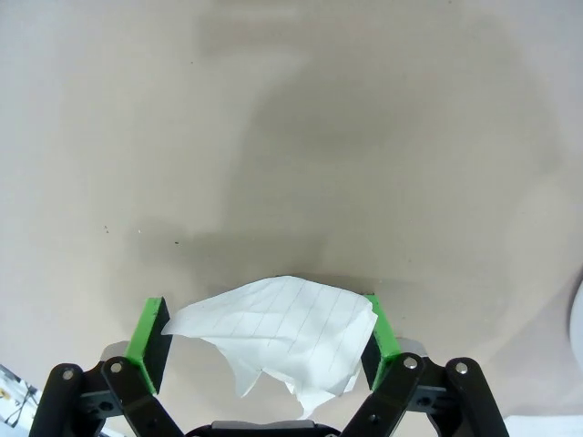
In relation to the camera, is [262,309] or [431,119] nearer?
[431,119]

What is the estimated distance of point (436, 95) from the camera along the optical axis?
0.092 meters

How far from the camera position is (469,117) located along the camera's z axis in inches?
3.70

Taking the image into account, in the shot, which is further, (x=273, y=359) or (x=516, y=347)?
(x=516, y=347)

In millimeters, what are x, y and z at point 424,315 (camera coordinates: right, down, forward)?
(64, 42, 145)

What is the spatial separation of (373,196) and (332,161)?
20mm

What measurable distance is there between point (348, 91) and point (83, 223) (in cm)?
13.2

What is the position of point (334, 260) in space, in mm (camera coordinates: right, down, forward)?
(18, 14, 132)

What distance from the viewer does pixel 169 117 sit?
106 mm

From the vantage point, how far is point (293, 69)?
9.4cm

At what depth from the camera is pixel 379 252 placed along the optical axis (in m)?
0.128

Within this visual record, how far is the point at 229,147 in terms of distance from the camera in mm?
110

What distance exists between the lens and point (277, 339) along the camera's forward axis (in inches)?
4.16

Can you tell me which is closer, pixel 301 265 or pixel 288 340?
pixel 288 340

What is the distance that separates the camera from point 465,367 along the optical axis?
0.089 metres

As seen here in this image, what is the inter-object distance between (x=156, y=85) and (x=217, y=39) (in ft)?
0.088

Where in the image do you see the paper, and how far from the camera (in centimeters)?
(291, 346), 10.3 centimeters

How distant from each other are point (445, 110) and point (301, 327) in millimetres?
87
